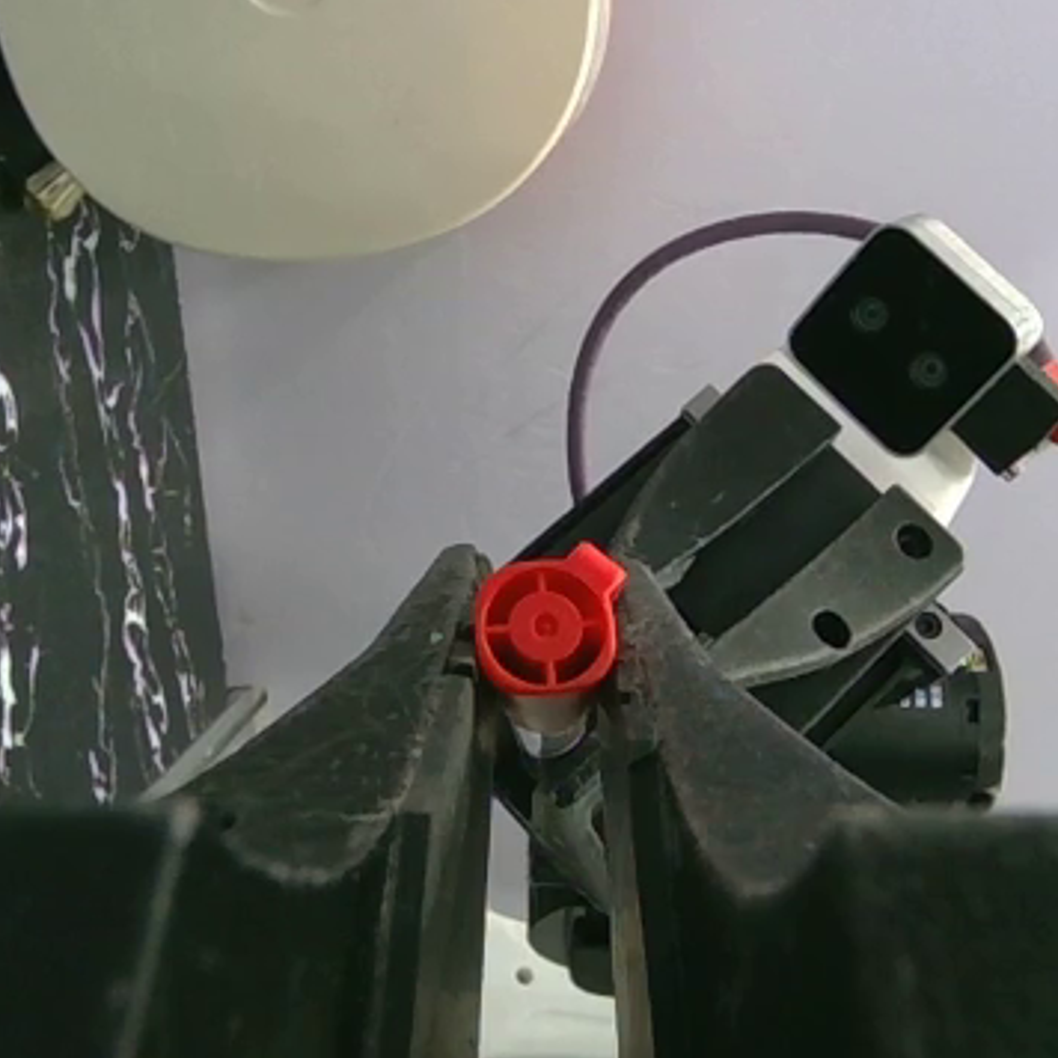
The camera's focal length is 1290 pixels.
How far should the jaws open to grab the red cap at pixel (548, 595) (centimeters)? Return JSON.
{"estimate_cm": 1.2}
